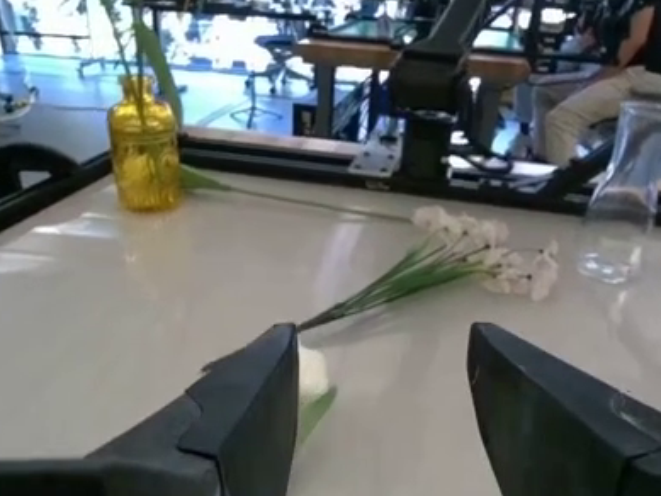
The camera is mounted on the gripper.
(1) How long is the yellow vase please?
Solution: 12.5 centimeters
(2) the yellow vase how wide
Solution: 6.0 centimeters
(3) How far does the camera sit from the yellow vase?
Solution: 52.3 centimeters
